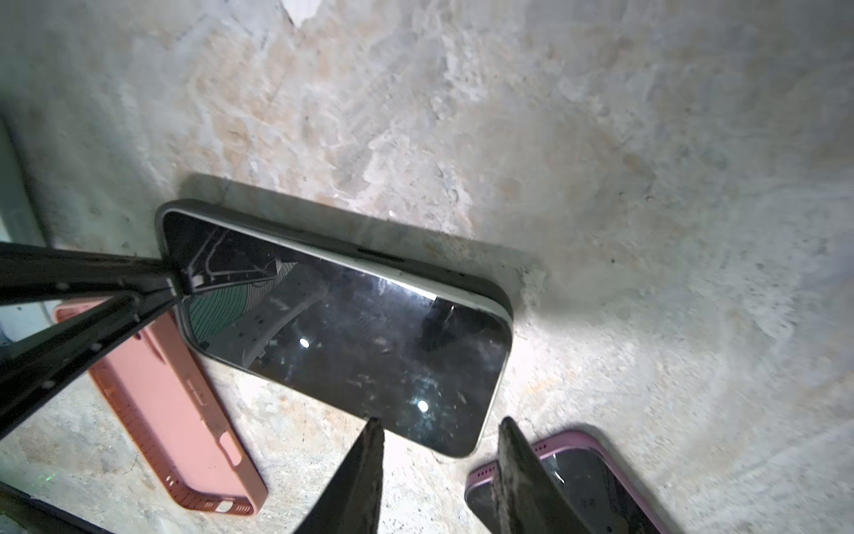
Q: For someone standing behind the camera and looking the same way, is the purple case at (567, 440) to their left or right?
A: right
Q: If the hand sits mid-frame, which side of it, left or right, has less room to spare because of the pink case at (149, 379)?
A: left
